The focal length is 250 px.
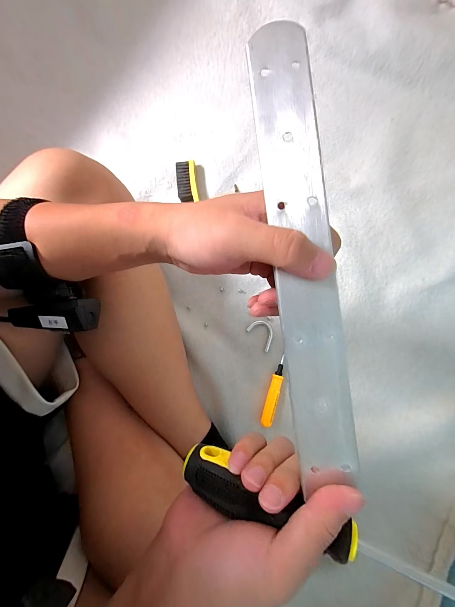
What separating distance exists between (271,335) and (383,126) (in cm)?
41.7

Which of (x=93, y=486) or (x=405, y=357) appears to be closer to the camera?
(x=93, y=486)

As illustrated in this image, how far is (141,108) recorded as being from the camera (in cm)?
44.7

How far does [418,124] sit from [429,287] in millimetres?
302

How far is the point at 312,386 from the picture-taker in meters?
0.146

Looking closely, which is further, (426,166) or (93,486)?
(426,166)

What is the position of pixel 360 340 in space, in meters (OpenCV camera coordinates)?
(0.190, 0.053, 0.362)

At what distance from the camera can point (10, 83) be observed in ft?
1.308

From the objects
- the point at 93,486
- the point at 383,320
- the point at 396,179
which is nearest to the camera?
the point at 93,486

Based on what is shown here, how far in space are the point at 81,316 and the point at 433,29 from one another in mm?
731

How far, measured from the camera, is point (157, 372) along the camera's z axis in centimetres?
29.4

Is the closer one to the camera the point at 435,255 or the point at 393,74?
the point at 435,255

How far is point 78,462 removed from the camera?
0.265 metres

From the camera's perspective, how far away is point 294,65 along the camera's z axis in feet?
0.461

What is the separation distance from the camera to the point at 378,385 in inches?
13.62

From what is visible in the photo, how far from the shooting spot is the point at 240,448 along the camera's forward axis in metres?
0.167

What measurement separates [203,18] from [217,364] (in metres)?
0.638

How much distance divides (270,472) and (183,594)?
72 mm

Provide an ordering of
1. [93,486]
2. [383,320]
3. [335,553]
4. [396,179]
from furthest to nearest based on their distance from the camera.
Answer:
1. [396,179]
2. [383,320]
3. [93,486]
4. [335,553]

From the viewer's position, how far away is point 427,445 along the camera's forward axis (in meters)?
0.313

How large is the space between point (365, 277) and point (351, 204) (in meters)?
0.126

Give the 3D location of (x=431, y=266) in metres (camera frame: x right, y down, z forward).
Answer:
(0.305, -0.056, 0.379)

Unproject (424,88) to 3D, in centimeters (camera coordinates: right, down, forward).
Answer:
(35.4, -38.4, 45.4)
